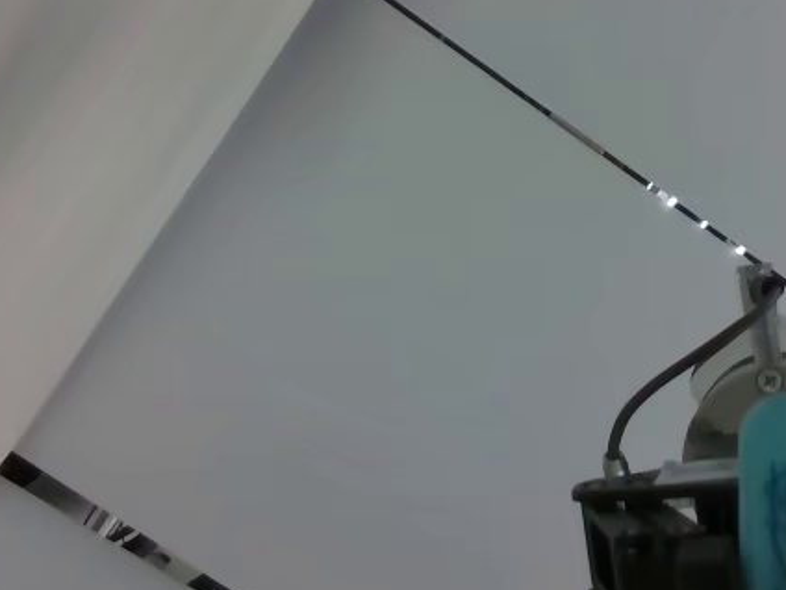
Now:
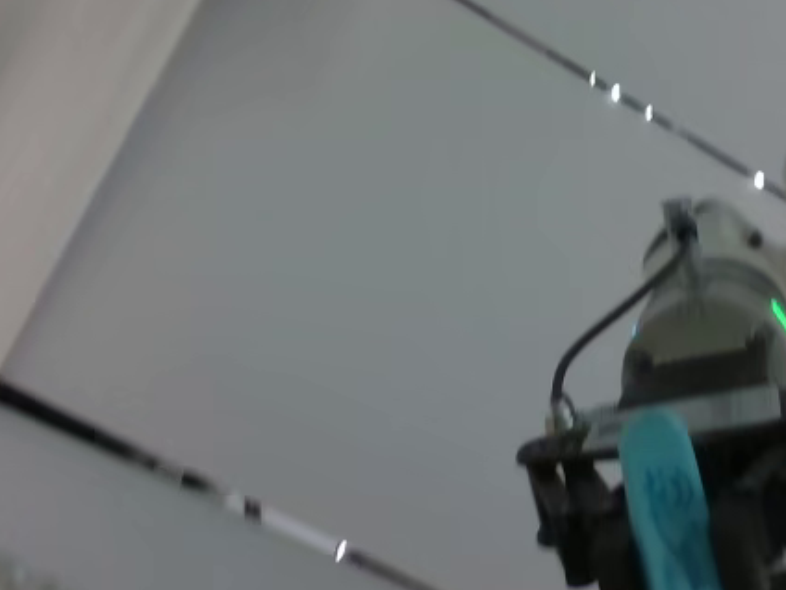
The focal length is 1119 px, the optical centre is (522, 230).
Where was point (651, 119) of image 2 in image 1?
[706, 229]
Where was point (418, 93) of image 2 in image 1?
[468, 190]
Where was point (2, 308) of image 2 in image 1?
[27, 378]
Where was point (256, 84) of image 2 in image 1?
[307, 171]
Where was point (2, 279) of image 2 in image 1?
[31, 345]
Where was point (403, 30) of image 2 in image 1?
[458, 126]
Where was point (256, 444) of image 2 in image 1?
[270, 546]
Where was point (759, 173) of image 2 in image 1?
out of view
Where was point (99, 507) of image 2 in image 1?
out of view
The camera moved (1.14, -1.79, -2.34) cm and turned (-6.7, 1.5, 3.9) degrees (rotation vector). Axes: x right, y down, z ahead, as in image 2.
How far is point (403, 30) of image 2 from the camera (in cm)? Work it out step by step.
In image 1: (458, 126)
Lens distortion: small
With the camera's turn undone = (458, 126) rotated by (6.7, -1.5, -3.9) degrees = (416, -3)
Disparity in y = -3 - 30 = -33 px
Pixels from centre = -3 - 230 = -233 px
Depth = (focal length * move down - pixels from centre * move ahead) / disparity = (1119 * (-1.79) - (-233) * (-2.34)) / (-33) = (-2003.01 - 545.22) / (-33) = -2548.23 / (-33) = 77.2 cm
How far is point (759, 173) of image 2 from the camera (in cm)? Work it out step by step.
In image 1: out of view, so can't triangulate
Estimated depth ~ 80.3 cm
